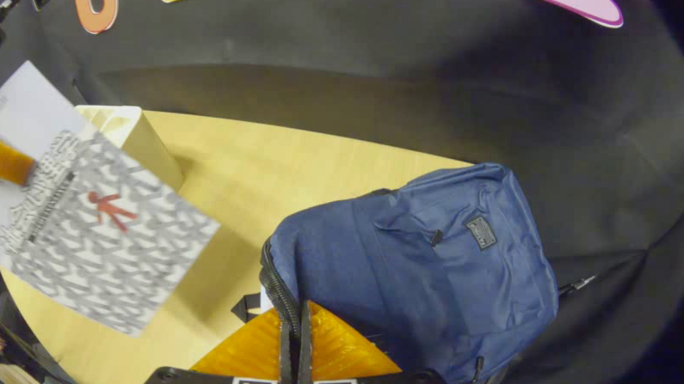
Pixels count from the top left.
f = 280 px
(1) Tell me if point x=388, y=137 is farther away than point x=133, y=102.
Solution: No
(2) Measure how far point x=159, y=95 and point x=502, y=83 are from each other. Roughly is fine.
Solution: 77 centimeters
(3) how far is it point x=463, y=290 to point x=388, y=137
Roughly is fine.
Solution: 32 centimeters
(4) Guess how far point x=463, y=290 is from the lens. Roughly is fine.
Solution: 31 centimeters
(5) For this image, determine the depth of point x=446, y=260. Roughly is fine.
Solution: 34 centimeters
(6) Need the farther of point x=159, y=95 and point x=509, y=311 from the camera.
Solution: Point x=159, y=95
